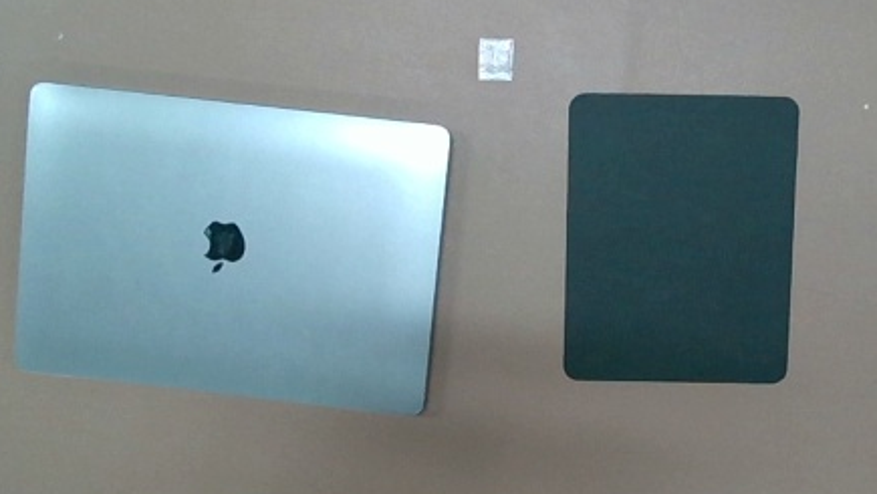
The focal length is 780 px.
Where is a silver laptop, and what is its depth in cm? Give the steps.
Pixel: (220, 247)
Edges: (22, 227), (435, 271)
Span in the image = √((435 - 22)² + (271 - 227)²) = 415 px
True span ≈ 30.1 cm
Distance = focal length × true span / span in the image = 780 × 30.1 / 415 = 56.6 cm
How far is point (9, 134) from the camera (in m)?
0.566
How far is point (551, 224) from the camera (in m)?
0.564
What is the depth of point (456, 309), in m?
0.570
